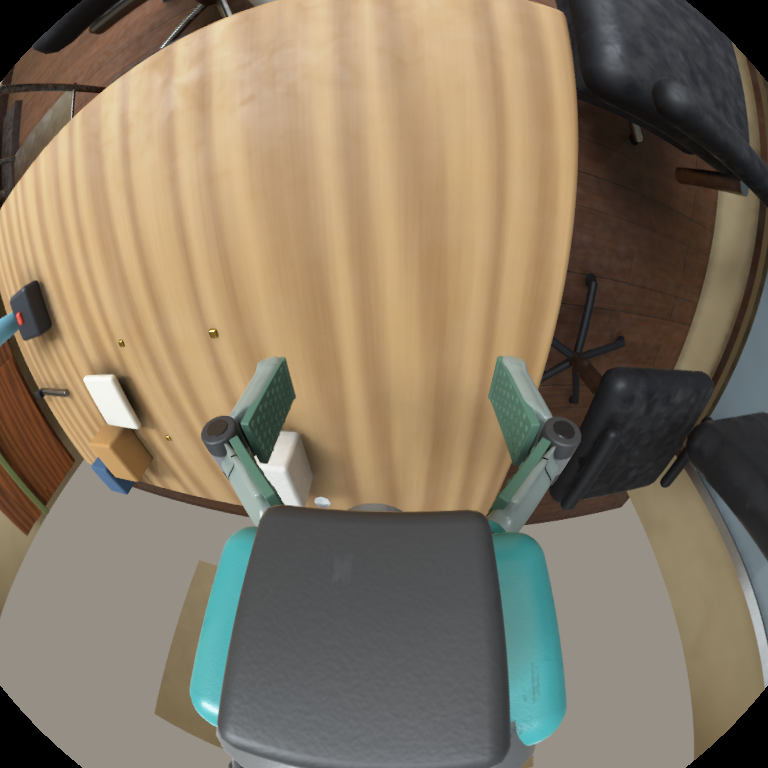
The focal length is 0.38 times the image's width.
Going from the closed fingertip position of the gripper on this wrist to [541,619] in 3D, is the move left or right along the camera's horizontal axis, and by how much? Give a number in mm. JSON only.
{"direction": "right", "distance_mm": 25}

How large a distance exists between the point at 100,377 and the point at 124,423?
2.90 inches

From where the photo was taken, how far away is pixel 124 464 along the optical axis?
0.993ft

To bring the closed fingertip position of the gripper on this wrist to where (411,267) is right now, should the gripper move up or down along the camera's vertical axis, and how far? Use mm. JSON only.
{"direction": "up", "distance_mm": 80}

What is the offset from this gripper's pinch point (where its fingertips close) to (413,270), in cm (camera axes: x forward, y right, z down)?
(6.4, 1.8, -7.8)

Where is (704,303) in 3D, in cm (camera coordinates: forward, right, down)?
(79.6, 160.7, -40.4)

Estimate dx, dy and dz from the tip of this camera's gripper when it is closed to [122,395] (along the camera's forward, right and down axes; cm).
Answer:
(13.0, -33.1, 1.8)

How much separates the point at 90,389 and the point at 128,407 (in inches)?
3.11

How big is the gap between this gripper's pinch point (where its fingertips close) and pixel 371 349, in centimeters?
10.7

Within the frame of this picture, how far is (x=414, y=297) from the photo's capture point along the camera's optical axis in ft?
0.70

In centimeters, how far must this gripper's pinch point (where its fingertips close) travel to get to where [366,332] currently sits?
10.3

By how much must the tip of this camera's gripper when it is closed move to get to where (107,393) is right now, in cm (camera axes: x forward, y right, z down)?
(12.3, -35.8, 1.6)

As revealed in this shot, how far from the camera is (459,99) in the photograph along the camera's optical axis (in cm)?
12.4

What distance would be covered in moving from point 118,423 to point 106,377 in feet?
0.27

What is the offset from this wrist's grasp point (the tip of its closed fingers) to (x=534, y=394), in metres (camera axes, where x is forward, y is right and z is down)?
(-0.033, 0.055, 0.008)

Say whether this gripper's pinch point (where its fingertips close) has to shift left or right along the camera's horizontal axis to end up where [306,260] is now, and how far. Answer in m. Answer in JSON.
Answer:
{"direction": "left", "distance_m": 0.060}

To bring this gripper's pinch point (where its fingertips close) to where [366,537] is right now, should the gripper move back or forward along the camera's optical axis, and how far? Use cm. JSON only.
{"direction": "back", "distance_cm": 10.4}

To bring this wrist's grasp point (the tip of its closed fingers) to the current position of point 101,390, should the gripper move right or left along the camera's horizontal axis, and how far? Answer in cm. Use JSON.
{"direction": "left", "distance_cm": 37.1}

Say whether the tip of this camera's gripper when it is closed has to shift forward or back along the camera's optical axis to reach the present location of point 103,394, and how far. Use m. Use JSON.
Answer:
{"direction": "forward", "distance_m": 0.125}

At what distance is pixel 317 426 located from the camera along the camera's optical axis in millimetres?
294
